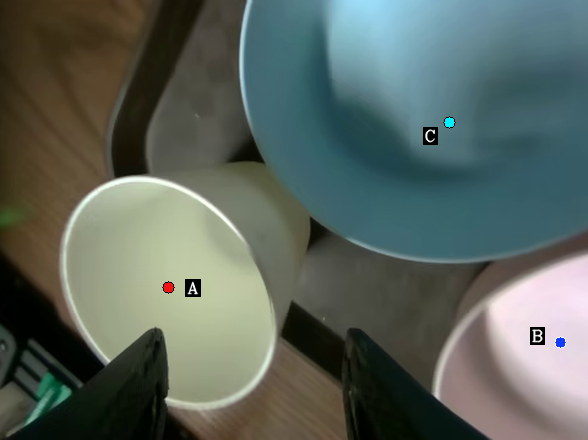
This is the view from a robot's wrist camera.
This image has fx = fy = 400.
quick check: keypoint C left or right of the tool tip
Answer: Right
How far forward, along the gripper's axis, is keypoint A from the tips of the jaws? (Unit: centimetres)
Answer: 6.8 centimeters
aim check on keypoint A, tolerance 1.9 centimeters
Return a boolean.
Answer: False
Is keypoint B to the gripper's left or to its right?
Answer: Right
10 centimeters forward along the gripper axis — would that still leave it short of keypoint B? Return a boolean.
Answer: False
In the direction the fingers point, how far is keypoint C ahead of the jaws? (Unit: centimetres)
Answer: 8.0 centimeters
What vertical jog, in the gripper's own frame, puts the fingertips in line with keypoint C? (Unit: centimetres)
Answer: Up by 4.2 centimeters
